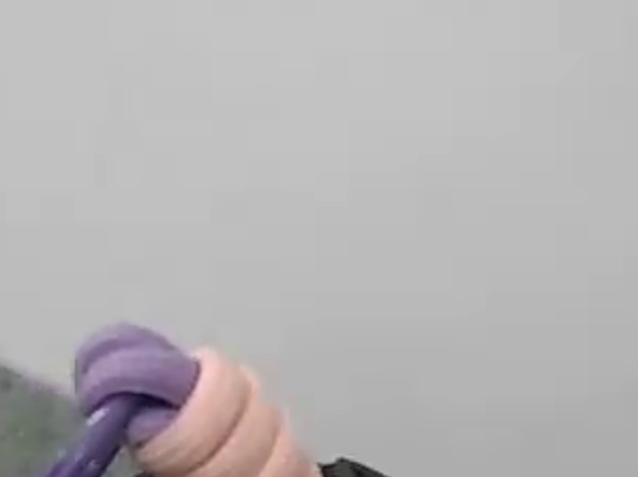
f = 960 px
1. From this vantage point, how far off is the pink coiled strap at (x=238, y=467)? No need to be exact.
The distance between the lens and the pink coiled strap at (x=238, y=467) is 9 cm.
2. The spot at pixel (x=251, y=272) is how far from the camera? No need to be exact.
The spot at pixel (x=251, y=272) is at a depth of 43 cm.
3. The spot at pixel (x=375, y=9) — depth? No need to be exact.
The distance from the camera to the spot at pixel (x=375, y=9) is 37 cm.
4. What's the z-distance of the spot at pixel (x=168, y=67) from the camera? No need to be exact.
Measured from the camera, the spot at pixel (x=168, y=67) is 40 cm away.
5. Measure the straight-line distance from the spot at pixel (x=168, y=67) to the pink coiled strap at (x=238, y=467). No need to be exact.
The vector from the spot at pixel (x=168, y=67) to the pink coiled strap at (x=238, y=467) has a length of 33 cm.
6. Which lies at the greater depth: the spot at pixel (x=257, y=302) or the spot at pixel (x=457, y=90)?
As for the spot at pixel (x=257, y=302) and the spot at pixel (x=457, y=90), the farther away is the spot at pixel (x=257, y=302).
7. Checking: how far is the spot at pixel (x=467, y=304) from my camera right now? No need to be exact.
As far as I can tell, the spot at pixel (x=467, y=304) is 41 cm from the camera.
